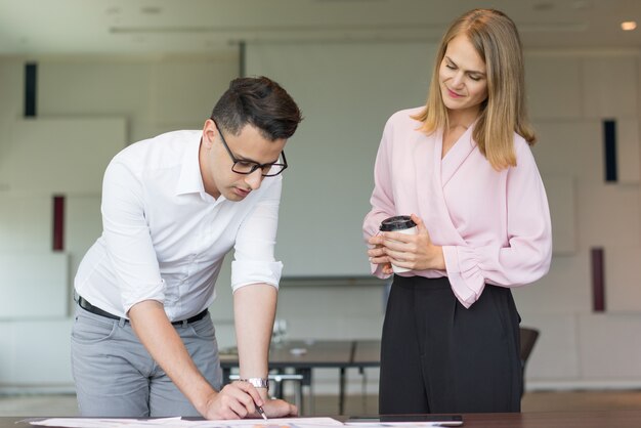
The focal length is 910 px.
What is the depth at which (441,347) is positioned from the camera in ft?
6.81

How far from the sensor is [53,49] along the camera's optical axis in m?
8.97

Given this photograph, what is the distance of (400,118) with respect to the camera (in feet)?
7.74

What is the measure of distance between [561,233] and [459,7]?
99.9 inches

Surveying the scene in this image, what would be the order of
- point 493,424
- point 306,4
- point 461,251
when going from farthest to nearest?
point 306,4 → point 461,251 → point 493,424

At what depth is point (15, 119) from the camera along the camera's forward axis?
9.23 m

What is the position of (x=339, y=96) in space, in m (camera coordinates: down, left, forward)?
(-1.11, -0.18, 8.62)

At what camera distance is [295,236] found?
854 cm

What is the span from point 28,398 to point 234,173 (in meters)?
7.39

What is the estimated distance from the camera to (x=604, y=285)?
8.95 m

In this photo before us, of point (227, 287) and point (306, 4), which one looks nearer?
point (306, 4)

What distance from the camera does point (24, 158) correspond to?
919cm

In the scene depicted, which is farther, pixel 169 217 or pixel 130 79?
pixel 130 79

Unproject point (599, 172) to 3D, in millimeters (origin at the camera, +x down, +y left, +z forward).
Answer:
(-409, -2754, 8961)

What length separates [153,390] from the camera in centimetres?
226

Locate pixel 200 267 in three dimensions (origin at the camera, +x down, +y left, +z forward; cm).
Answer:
(13, 30, 223)

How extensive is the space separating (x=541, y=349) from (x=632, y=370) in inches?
36.3

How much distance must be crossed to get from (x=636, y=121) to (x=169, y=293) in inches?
299

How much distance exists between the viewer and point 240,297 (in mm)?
2092

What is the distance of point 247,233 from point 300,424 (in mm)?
614

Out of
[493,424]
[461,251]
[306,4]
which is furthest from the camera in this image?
[306,4]

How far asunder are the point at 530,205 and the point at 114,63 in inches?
305

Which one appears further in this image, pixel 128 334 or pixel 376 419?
pixel 128 334
